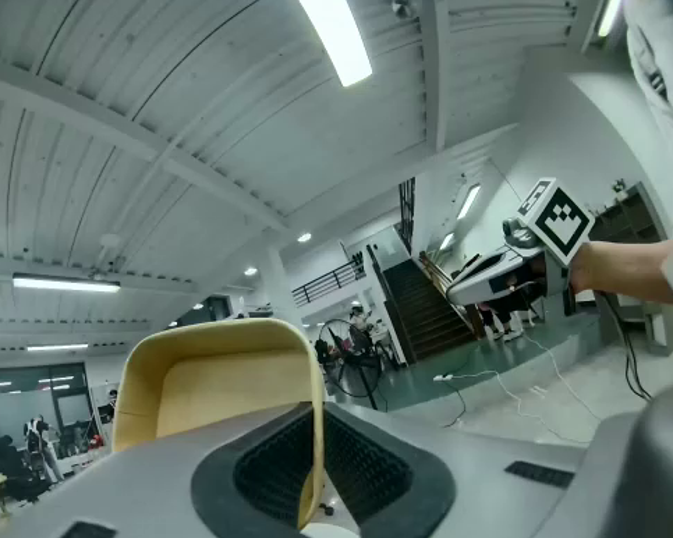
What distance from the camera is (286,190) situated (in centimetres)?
235.4

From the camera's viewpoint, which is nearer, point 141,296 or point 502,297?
point 502,297

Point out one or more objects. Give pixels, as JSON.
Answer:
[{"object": "container", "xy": [213, 385]}]

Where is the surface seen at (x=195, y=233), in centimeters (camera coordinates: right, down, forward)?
(-171.3, -48.2, 227.7)

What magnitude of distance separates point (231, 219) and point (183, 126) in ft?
4.220

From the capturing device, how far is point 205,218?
7.064 ft

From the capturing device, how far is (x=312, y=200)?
270.4cm

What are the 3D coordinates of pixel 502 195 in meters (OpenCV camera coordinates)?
(3.022, -1.398, 3.343)

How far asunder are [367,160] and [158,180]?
220.4 centimetres

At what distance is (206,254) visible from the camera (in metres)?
2.737

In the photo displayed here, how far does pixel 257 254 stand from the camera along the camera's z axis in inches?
111.79

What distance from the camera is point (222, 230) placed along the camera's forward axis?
97.73 inches

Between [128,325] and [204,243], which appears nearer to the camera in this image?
[204,243]

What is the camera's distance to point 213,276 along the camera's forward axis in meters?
3.101

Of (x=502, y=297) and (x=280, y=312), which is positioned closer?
(x=502, y=297)

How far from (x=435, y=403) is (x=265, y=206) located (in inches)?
113.98

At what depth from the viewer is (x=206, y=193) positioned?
1.873m

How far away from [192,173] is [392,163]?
2.152 metres
